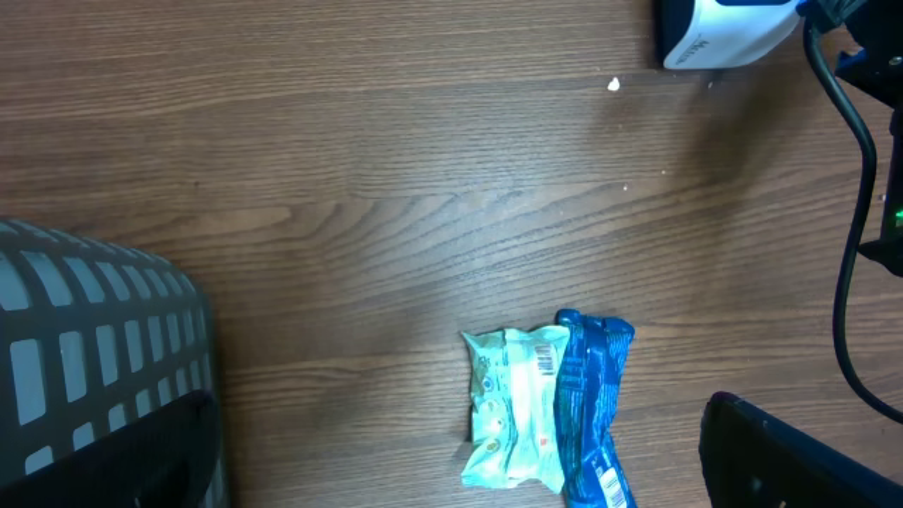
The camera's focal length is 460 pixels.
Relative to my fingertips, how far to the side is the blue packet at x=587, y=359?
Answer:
right 4.1 in
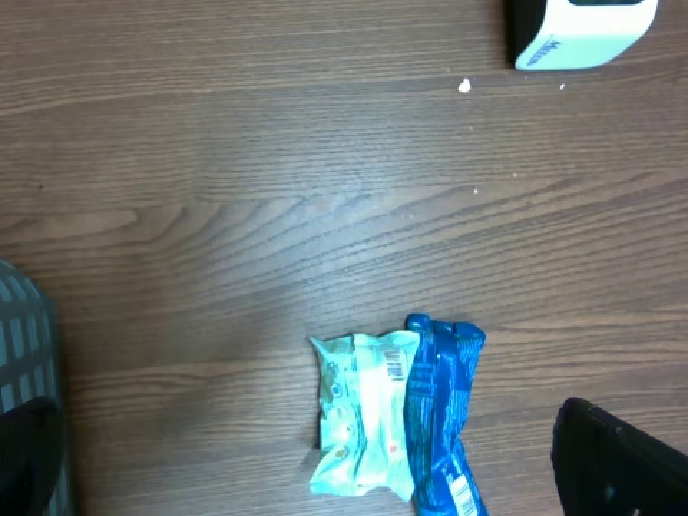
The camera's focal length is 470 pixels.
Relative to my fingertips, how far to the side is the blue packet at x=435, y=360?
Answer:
right 4.1 in
